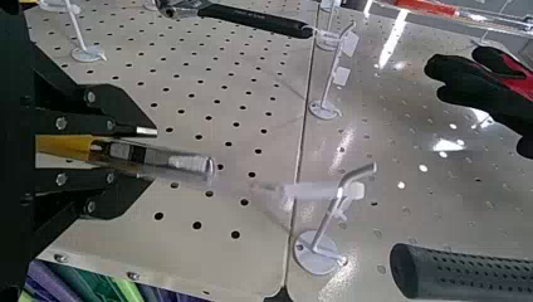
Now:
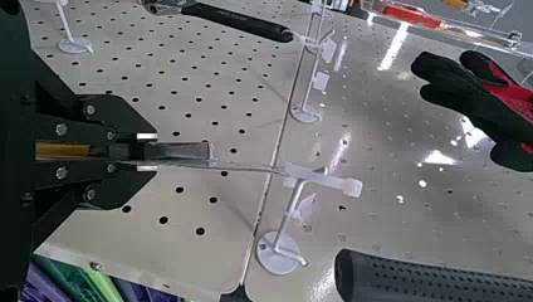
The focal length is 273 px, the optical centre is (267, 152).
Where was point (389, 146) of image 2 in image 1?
[411, 138]
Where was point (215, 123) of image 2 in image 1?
[236, 125]
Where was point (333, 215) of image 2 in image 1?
[366, 212]
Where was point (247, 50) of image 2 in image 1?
[258, 50]
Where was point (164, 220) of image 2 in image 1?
[197, 225]
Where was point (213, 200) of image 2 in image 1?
[244, 202]
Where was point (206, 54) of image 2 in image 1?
[219, 56]
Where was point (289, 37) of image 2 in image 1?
[309, 32]
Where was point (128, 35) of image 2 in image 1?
[139, 41]
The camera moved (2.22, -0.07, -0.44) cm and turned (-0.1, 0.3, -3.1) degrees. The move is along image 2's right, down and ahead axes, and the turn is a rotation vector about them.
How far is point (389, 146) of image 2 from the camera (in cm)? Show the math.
Same point in image 1: (411, 138)
Lens distortion: small
With the camera's turn undone = (411, 138) rotated by (0.1, -0.3, 3.1) degrees = (410, 145)
Disparity in x = 410 - 389 = 21 px
Pixels from centre = 410 - 267 = 143 px
Depth = (focal length × move right - pixels from centre × move ahead) / disparity = (273 × 2.22 - 143 × (-0.44)) / 21 = (606.06 - (-62.92)) / 21 = 668.98 / 21 = 31.9 cm
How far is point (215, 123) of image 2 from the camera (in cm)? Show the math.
Same point in image 1: (236, 125)
Lens distortion: small
With the camera's turn undone = (236, 125) rotated by (0.1, -0.3, 3.1) degrees = (236, 123)
Disparity in x = 236 - 215 = 21 px
Pixels from centre = 236 - 267 = -31 px
Depth = (focal length × move right - pixels from centre × move ahead) / disparity = (273 × 2.22 - (-31) × (-0.44)) / 21 = (606.06 - 13.64) / 21 = 592.42 / 21 = 28.2 cm
